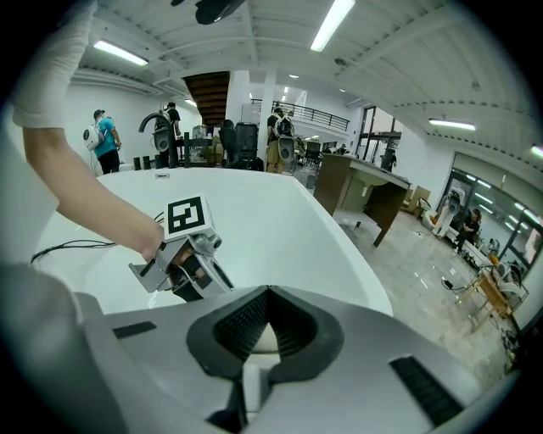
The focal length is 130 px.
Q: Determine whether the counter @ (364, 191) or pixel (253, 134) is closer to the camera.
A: The counter @ (364, 191)
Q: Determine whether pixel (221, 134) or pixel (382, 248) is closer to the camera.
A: Pixel (382, 248)
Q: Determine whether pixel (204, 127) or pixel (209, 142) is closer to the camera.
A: Pixel (209, 142)
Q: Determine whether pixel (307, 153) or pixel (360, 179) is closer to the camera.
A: Pixel (360, 179)
